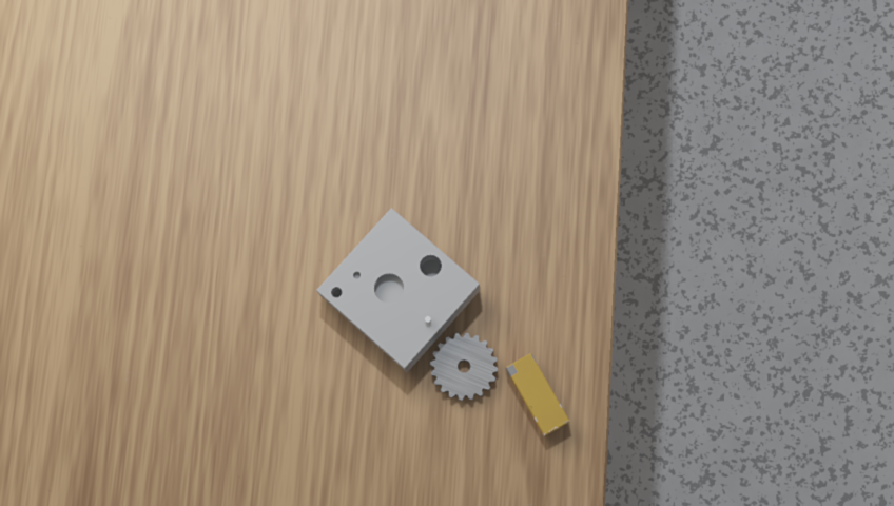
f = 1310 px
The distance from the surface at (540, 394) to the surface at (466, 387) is 0.059 m.
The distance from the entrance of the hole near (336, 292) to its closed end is 0.013 m.
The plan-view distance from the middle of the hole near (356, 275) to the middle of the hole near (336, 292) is 0.021 m.
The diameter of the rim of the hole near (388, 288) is 0.024 m.
